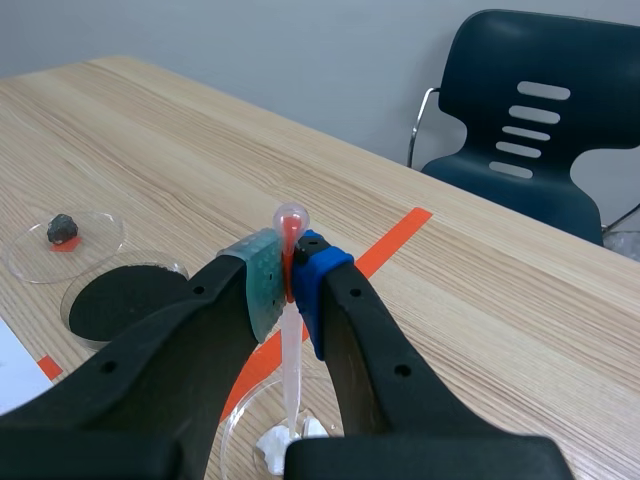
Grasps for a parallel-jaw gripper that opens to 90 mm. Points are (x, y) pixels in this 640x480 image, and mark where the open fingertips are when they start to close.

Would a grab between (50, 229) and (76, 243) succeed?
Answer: Yes

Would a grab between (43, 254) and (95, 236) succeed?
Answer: No

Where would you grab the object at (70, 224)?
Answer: [[32, 262], [94, 215]]

